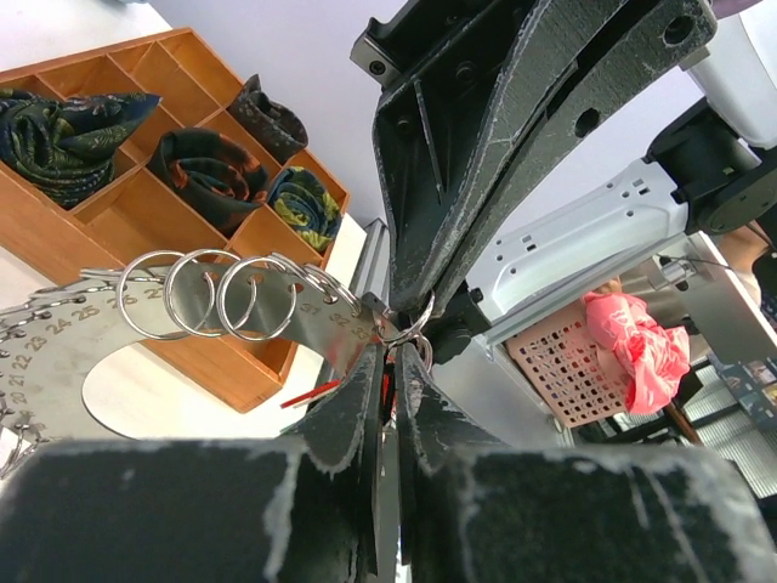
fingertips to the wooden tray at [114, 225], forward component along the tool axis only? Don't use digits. seven inches
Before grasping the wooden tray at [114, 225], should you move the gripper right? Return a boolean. false
